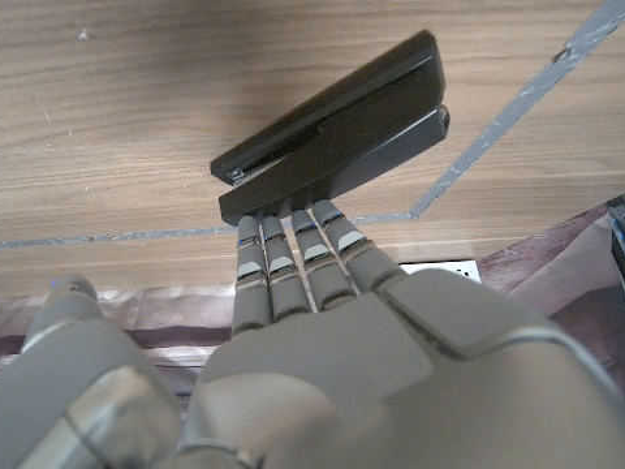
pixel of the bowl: Not in view.
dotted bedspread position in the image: Not found.
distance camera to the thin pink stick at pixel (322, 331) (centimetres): Not in this picture.
